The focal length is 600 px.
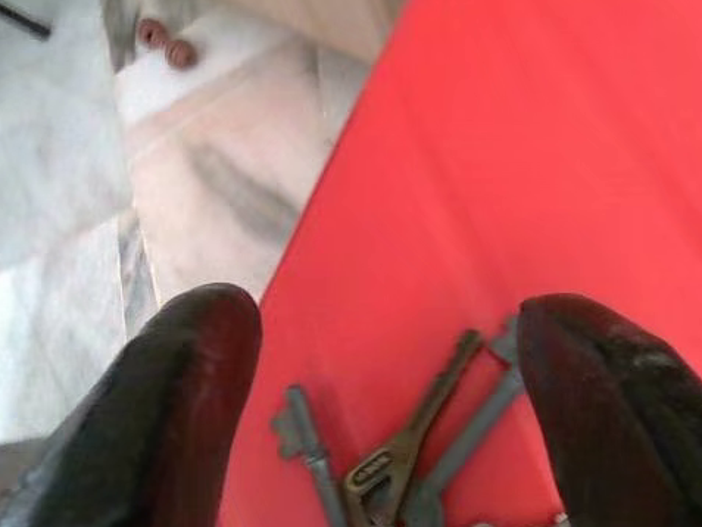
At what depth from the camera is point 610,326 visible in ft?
0.253

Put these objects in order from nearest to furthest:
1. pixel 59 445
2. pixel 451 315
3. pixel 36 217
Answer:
pixel 59 445 < pixel 451 315 < pixel 36 217

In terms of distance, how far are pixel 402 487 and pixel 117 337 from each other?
67.9 centimetres

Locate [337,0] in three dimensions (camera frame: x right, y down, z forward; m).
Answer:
(-0.012, -0.233, 0.525)

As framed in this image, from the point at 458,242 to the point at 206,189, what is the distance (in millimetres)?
657

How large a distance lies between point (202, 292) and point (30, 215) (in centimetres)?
87.6

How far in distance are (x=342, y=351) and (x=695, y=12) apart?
4.84 inches

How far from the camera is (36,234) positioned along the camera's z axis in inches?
33.06

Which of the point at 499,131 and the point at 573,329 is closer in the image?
the point at 573,329

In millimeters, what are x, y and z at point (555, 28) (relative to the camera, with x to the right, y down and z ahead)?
(55, -63, 157)

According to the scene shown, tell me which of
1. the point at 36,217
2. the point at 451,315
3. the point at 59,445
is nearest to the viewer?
the point at 59,445

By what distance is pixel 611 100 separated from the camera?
0.145 m

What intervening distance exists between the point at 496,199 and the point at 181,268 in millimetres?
637

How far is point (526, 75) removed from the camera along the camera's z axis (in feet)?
0.508

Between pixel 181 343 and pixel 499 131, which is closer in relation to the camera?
pixel 181 343

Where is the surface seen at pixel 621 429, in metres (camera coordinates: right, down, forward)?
(0.031, 0.019, 0.066)

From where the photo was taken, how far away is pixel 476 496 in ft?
0.406

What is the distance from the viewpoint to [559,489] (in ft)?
0.299

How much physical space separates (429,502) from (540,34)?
12.2 centimetres

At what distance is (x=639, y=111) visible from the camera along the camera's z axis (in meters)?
0.142

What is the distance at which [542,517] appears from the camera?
117 millimetres

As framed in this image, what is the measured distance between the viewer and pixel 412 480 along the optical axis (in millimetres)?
128

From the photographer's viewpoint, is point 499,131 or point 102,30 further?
point 102,30
